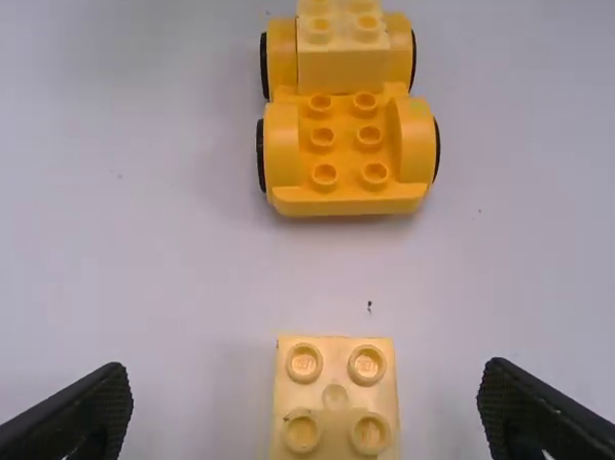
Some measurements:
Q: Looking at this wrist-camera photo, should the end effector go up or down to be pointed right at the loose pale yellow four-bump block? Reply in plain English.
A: To point straight at the loose pale yellow four-bump block, the robot's hand shifts in its camera picture down.
